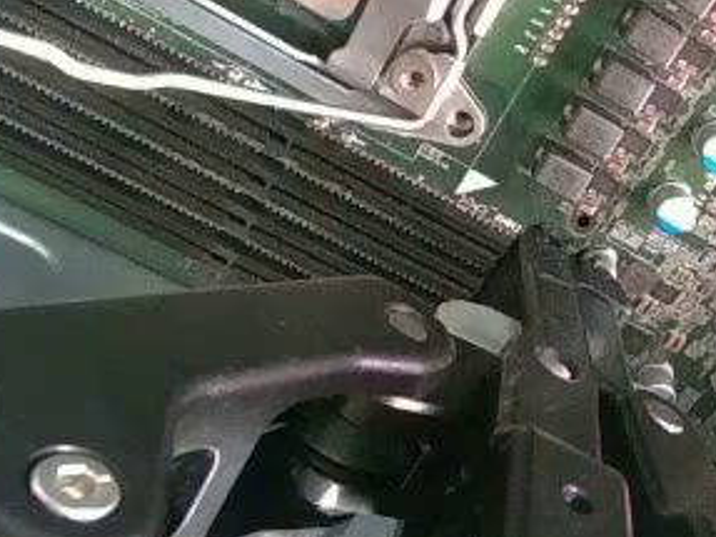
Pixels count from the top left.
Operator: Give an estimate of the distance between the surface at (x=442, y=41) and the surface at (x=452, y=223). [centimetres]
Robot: 3.8 cm
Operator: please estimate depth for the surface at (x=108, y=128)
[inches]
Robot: About 8.1 in.
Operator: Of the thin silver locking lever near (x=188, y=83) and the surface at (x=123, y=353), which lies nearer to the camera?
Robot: It's the surface at (x=123, y=353).
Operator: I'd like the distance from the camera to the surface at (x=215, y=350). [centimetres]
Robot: The camera is 9.2 cm from the surface at (x=215, y=350).
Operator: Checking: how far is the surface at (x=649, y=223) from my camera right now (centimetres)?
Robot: 20.0 cm, roughly.
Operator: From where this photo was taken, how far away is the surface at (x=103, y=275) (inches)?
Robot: Depth: 8.5 in.
